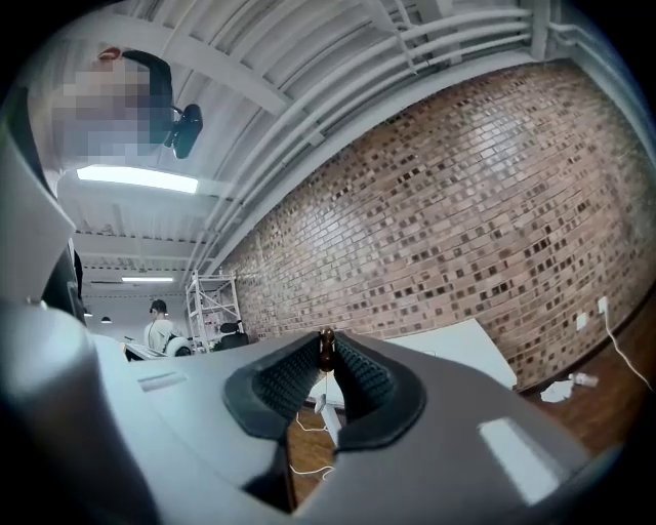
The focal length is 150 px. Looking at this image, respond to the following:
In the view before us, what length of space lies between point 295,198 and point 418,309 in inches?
59.18

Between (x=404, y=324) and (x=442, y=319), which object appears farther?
(x=404, y=324)

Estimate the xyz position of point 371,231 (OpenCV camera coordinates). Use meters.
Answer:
(0.311, -0.199, 1.095)

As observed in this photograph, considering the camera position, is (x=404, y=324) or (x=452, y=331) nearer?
(x=452, y=331)

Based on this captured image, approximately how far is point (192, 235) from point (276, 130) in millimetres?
2844

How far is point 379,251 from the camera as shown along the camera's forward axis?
1054 millimetres

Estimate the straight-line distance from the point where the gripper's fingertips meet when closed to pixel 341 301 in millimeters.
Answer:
1141

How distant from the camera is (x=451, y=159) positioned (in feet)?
2.53

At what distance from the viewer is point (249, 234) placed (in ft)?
6.87

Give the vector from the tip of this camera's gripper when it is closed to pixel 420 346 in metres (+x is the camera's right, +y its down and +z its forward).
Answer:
(0.512, 0.429, 0.605)

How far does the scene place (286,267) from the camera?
1589 mm

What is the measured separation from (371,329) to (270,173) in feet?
5.75

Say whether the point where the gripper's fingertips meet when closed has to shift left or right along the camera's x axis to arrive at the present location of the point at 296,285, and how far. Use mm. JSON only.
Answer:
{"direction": "left", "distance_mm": 309}

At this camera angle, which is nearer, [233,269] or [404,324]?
[404,324]

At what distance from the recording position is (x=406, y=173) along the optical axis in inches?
37.54

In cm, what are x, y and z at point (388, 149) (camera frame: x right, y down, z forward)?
(47.1, -85.7, 102.1)

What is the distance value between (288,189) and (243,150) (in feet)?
2.50

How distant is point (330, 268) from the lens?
1280mm

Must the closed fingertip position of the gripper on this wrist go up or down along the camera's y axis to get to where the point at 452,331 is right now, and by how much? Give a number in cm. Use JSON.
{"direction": "down", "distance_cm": 36.4}

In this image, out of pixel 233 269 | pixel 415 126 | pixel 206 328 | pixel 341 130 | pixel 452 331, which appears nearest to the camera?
pixel 452 331

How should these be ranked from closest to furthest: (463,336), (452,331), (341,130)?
1. (463,336)
2. (452,331)
3. (341,130)

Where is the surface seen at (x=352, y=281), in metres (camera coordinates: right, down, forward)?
(0.177, 0.176, 1.165)

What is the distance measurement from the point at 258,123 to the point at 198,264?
312.1cm

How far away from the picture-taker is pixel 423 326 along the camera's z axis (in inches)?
33.66

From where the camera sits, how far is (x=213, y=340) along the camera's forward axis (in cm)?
181.8

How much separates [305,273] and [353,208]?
0.71m

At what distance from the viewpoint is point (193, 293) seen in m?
2.31
